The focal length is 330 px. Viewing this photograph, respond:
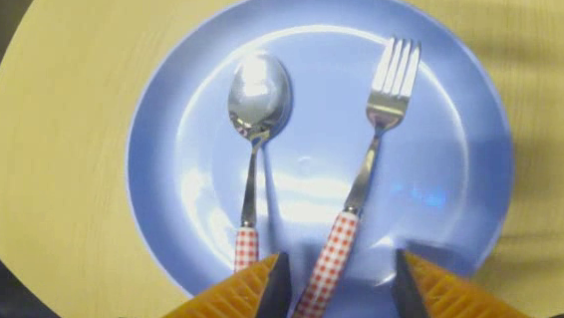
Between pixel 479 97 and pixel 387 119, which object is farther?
pixel 387 119

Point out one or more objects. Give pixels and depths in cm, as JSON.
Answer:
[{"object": "fork", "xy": [368, 158], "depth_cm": 16.7}, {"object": "spoon", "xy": [256, 131], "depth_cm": 18.3}]

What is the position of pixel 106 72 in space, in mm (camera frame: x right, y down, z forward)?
(-156, -79, 245)

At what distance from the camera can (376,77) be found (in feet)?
0.559

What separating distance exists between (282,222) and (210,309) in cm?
8.4

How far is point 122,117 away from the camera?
0.232 meters

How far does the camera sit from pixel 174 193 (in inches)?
7.53

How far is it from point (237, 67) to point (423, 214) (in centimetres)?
14.3

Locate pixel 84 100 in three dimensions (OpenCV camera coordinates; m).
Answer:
(-0.181, -0.053, 0.250)

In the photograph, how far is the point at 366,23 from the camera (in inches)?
6.67

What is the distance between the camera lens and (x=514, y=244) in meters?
0.150

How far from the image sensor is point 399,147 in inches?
6.48

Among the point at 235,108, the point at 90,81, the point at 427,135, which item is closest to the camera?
the point at 427,135

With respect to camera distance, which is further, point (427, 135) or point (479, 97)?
point (427, 135)

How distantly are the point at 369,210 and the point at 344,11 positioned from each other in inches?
5.17

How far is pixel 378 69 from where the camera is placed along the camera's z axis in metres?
0.170

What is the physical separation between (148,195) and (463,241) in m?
0.174

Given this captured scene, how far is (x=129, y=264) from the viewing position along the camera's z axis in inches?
8.72
